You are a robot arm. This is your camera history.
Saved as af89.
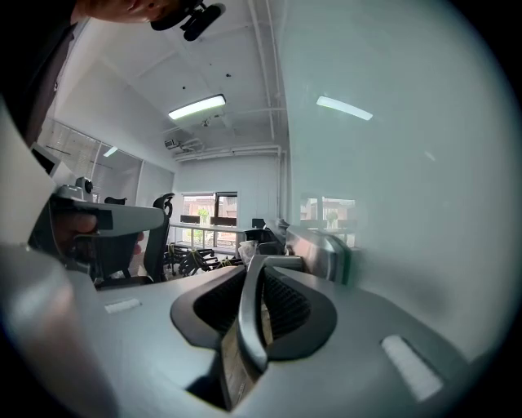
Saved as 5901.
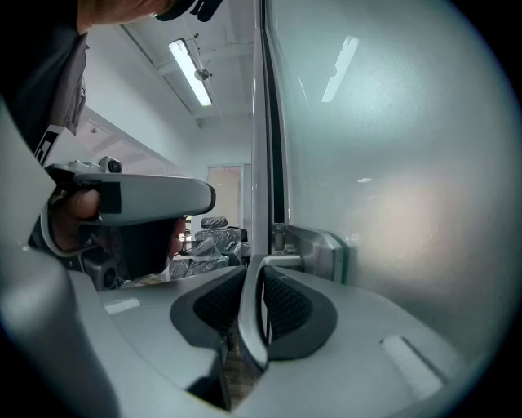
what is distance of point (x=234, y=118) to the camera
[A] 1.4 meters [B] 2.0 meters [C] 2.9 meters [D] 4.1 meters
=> C
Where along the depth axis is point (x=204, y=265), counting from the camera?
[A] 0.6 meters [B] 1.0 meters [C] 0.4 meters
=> B
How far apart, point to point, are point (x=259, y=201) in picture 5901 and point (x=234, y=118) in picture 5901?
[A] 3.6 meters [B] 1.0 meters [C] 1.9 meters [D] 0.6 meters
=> A
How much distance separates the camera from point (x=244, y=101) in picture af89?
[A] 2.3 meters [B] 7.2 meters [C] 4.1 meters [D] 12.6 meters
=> A
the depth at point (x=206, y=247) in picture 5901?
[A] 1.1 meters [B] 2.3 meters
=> A
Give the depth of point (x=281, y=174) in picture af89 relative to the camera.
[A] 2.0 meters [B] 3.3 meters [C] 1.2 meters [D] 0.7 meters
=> B
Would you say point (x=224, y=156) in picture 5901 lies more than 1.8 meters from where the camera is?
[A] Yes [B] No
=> A
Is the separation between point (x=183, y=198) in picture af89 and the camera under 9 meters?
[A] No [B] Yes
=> B
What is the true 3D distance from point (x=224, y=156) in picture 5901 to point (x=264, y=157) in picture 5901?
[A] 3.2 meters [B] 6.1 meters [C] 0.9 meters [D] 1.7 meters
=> A
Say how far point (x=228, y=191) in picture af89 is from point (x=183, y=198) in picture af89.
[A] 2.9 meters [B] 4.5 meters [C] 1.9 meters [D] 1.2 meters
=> C
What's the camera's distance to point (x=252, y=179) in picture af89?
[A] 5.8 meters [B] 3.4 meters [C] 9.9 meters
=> B
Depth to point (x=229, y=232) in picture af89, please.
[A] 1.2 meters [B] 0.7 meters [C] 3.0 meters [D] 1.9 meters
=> C
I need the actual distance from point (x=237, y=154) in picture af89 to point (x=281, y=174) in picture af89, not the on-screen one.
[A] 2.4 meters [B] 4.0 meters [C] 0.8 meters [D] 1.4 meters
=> D
